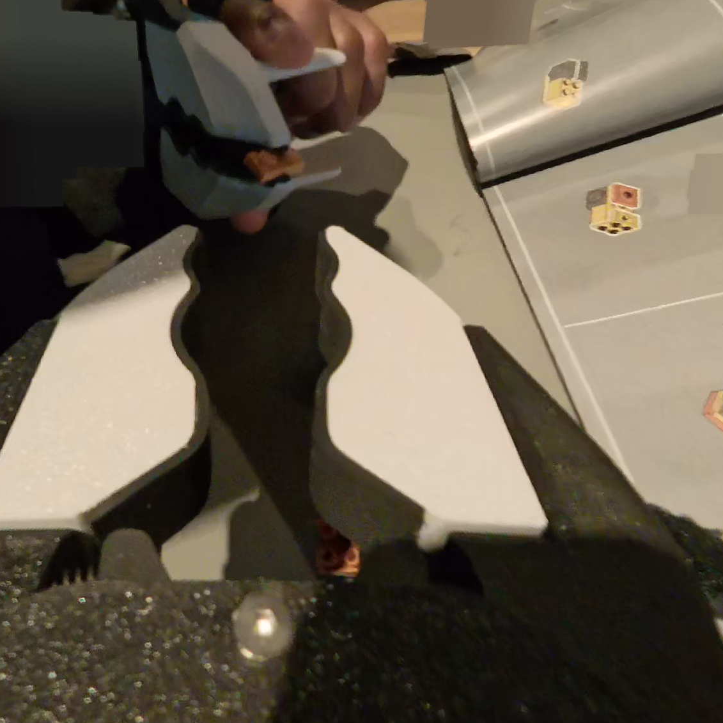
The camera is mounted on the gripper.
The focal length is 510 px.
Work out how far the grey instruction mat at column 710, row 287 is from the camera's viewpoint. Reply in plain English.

The z-distance from the camera to the grey instruction mat at column 710, row 287 is 20.5 centimeters.

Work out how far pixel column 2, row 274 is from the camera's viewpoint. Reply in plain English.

The z-distance from the camera to pixel column 2, row 274 is 23.2 centimeters.

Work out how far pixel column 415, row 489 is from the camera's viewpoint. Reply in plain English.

The z-distance from the camera to pixel column 415, row 489 is 7.3 centimeters.

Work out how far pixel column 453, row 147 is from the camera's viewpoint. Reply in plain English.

The z-distance from the camera to pixel column 453, row 147 is 29.1 centimeters.

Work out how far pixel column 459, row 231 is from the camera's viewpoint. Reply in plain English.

The z-distance from the camera to pixel column 459, row 231 is 25.7 centimeters.

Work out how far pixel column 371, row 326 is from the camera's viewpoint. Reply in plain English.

The z-distance from the camera to pixel column 371, row 326 is 9.6 centimeters.

